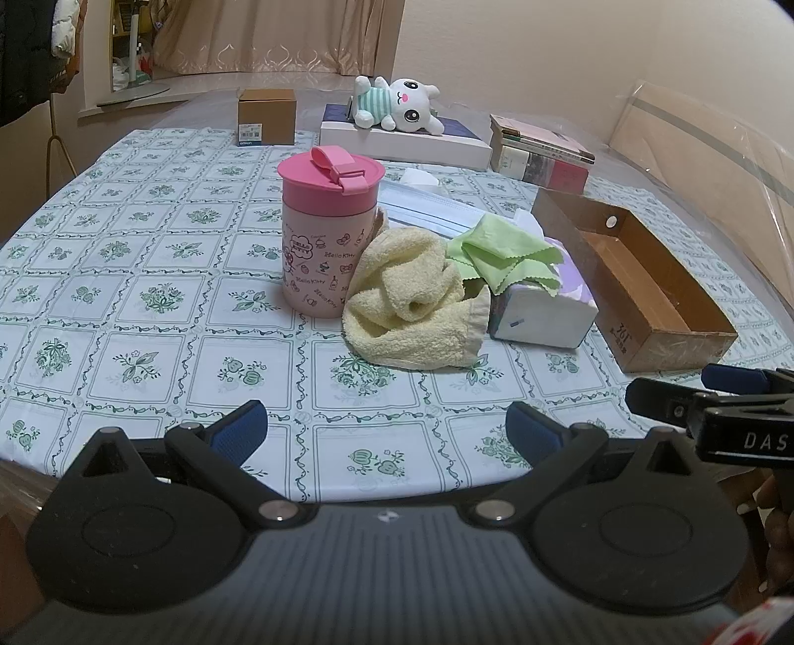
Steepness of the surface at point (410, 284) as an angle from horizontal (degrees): 29°
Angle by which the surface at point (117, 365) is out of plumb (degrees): 90°
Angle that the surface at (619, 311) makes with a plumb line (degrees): 2°
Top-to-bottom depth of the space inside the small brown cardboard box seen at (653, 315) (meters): 0.062 m
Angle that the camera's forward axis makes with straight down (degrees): 47°
